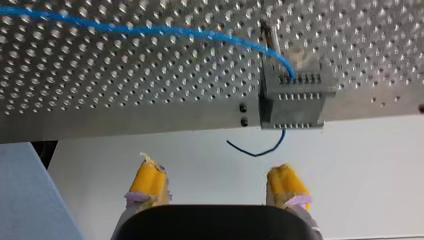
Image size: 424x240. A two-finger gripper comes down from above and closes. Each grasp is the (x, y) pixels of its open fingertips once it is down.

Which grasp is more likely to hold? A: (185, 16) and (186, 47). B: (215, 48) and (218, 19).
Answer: B

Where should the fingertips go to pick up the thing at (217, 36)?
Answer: [[216, 49], [232, 21]]

